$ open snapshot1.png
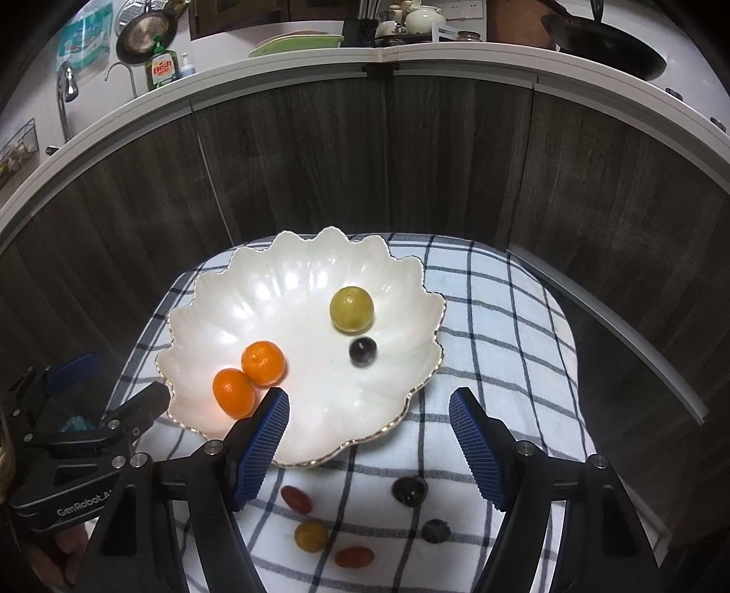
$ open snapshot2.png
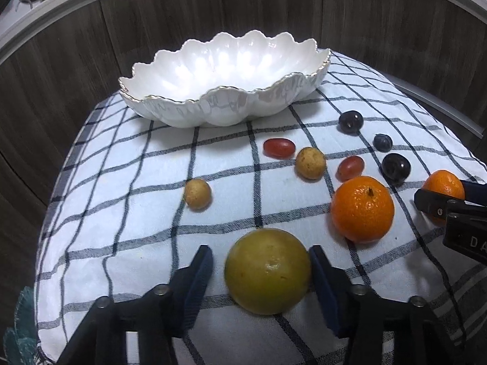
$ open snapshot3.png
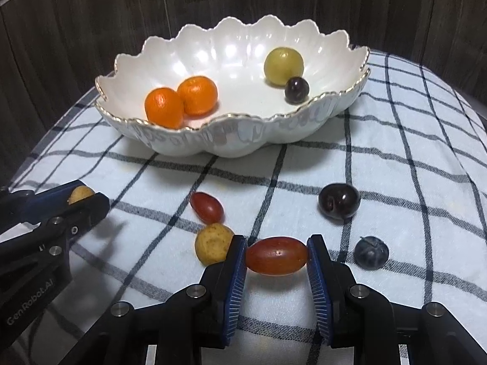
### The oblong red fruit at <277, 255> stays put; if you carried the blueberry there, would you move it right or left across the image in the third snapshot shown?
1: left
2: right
1

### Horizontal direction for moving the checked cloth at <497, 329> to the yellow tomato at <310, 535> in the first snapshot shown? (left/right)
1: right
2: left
2

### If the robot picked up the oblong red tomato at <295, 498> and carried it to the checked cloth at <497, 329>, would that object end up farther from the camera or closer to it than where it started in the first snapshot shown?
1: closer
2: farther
2

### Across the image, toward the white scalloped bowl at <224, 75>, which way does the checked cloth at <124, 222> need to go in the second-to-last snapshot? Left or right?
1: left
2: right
2

